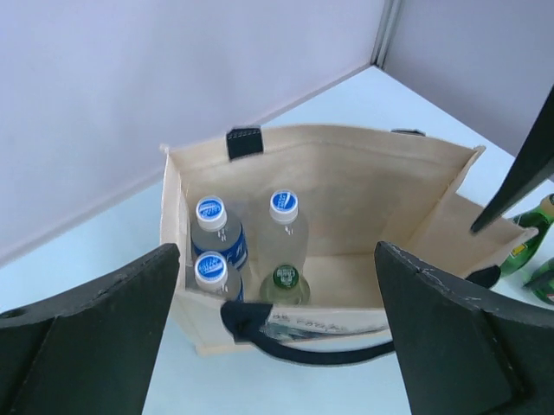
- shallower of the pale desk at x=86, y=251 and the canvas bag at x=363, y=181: The canvas bag.
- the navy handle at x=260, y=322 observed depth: 0.269 m.
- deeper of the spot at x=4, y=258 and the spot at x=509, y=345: The spot at x=4, y=258.
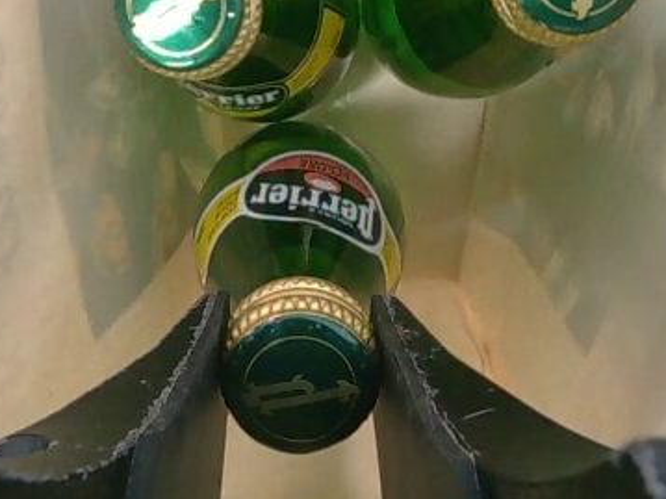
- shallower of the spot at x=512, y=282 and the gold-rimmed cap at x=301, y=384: The gold-rimmed cap at x=301, y=384.
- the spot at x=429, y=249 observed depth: 0.328 m.
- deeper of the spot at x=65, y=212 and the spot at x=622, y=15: The spot at x=65, y=212.
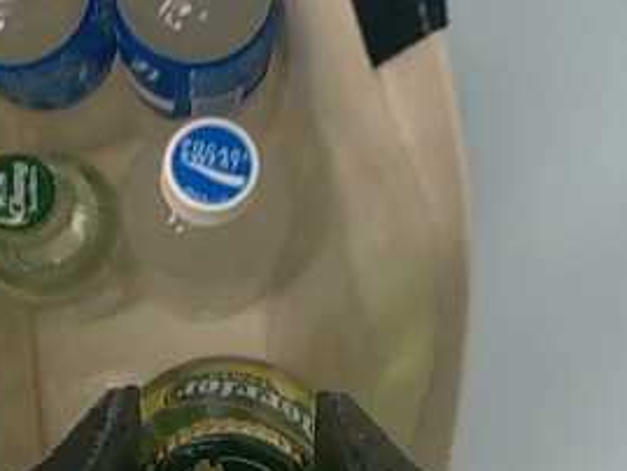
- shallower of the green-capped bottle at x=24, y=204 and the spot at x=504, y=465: The green-capped bottle at x=24, y=204.
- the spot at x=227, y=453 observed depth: 0.125 m.
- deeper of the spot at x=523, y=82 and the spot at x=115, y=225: The spot at x=523, y=82.
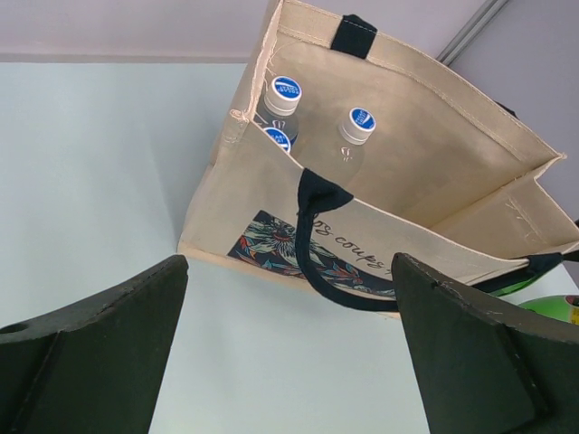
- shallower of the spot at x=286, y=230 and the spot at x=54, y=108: The spot at x=286, y=230.
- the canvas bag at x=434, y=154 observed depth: 0.416 m.
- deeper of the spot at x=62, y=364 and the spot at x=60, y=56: The spot at x=60, y=56.
